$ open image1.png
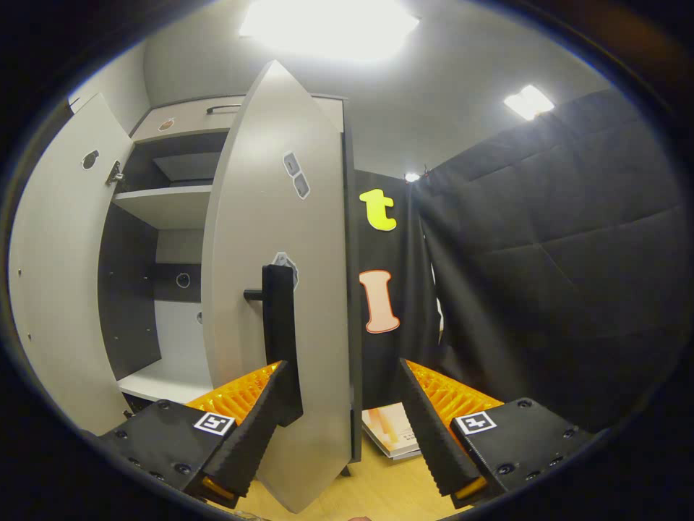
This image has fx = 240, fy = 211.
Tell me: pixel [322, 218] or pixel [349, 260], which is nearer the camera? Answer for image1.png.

pixel [322, 218]

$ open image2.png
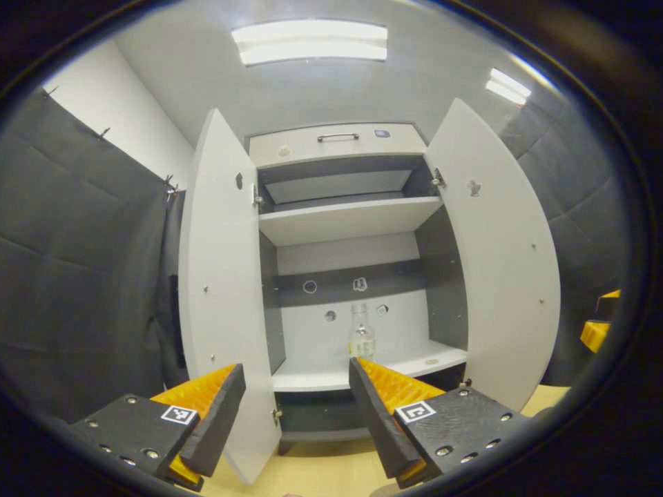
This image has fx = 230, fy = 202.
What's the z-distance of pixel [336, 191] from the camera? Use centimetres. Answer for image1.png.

about 36.5 centimetres

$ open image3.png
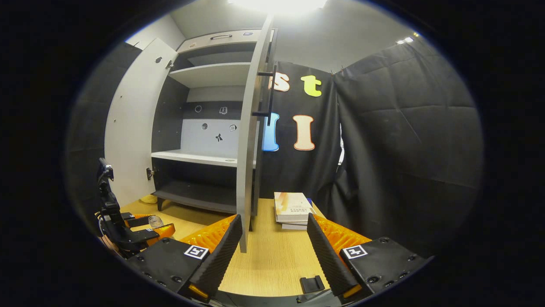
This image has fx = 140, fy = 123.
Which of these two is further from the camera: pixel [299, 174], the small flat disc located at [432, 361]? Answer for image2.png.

pixel [299, 174]

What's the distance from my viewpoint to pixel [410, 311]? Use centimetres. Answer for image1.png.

about 102.0 centimetres

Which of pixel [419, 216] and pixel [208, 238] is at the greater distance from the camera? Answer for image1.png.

pixel [419, 216]

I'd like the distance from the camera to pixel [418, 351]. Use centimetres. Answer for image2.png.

about 58.8 centimetres

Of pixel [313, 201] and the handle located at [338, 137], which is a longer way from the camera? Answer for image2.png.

pixel [313, 201]

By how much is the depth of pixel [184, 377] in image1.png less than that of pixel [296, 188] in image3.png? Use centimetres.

65.6 centimetres

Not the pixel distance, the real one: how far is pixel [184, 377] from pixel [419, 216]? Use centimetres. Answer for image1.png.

about 130.1 centimetres

